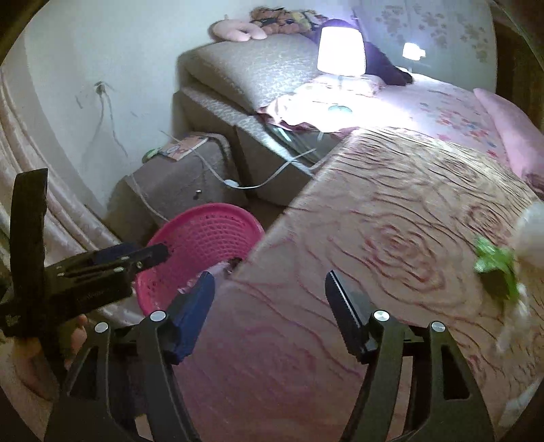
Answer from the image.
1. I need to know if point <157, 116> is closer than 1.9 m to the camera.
Yes
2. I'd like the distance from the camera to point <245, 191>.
~1.091 m
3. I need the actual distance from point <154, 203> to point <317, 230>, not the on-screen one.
~0.744 m
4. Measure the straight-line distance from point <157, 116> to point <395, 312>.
~1.191 m
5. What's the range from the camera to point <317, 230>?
~0.183 m
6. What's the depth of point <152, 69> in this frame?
~0.717 m
